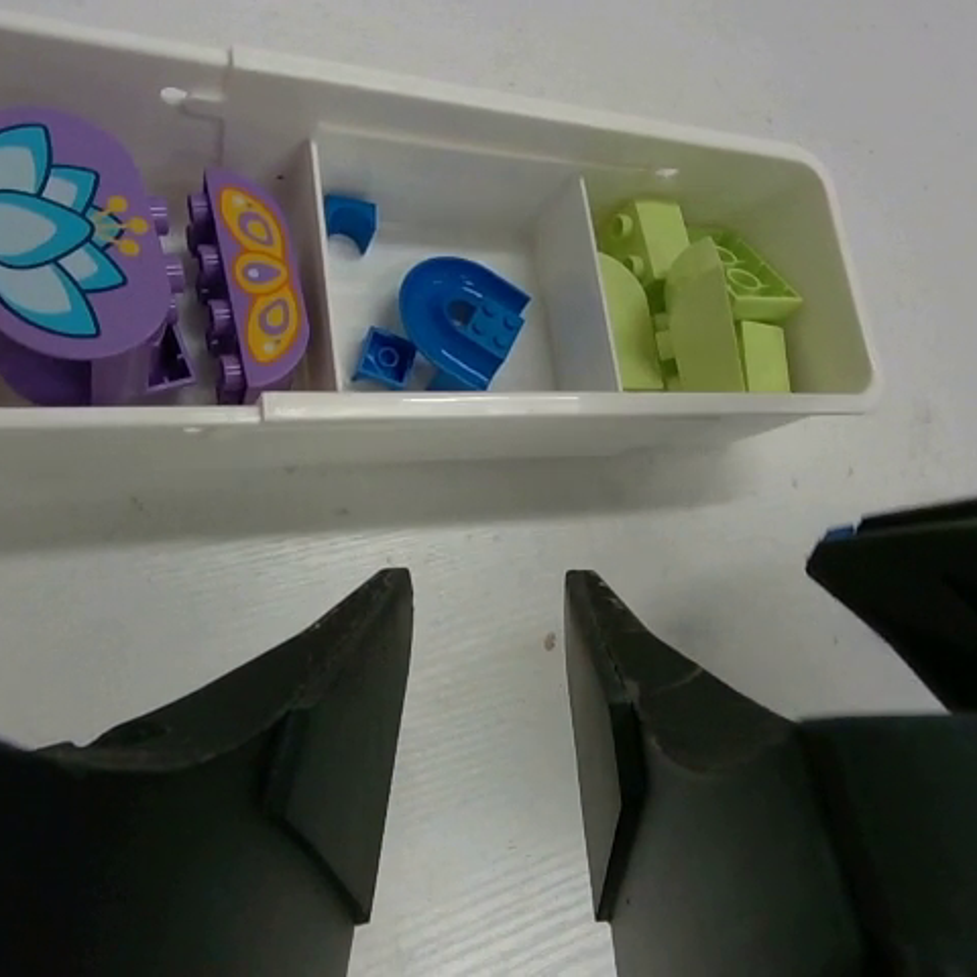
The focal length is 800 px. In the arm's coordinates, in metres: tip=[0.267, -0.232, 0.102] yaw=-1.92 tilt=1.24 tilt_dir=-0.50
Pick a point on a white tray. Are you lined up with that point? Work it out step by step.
White tray: pixel (491, 178)
Spot straight below the gripper: (378, 650)
Offset right in the picture ≈ 0.019 m
Offset up in the picture ≈ 0.144 m
Picture right, in the arm's axes = (cos(yaw), sin(yaw)) = (cos(-1.92), sin(-1.92)) = (-0.342, -0.940)
Picture up, in the arm's axes = (-sin(yaw), cos(yaw)) = (0.940, -0.342)
Move = offset right * picture right + offset up * picture up = 0.019 * (-0.342, -0.940) + 0.144 * (0.940, -0.342) = (0.129, -0.067) m
Target = tip + move = (0.267, -0.232) + (0.129, -0.067) = (0.396, -0.299) m
Length of the move = sqrt(0.129^2 + (-0.067)^2) = 0.145 m
Lined up (within 0.02 m)? 0.145 >= 0.02, so no
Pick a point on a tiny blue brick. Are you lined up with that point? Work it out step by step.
Tiny blue brick: pixel (387, 357)
Spot straight below the gripper: (378, 650)
Offset right in the picture ≈ -0.006 m
Offset up in the picture ≈ 0.088 m
Picture right, in the arm's axes = (cos(yaw), sin(yaw)) = (cos(-1.92), sin(-1.92)) = (-0.342, -0.940)
Picture up, in the arm's axes = (-sin(yaw), cos(yaw)) = (0.940, -0.342)
Move = offset right * picture right + offset up * picture up = -0.006 * (-0.342, -0.940) + 0.088 * (0.940, -0.342) = (0.085, -0.024) m
Target = tip + move = (0.267, -0.232) + (0.085, -0.024) = (0.352, -0.256) m
Length of the move = sqrt(0.085^2 + (-0.024)^2) = 0.088 m
Lined up (within 0.02 m)? 0.088 >= 0.02, so no
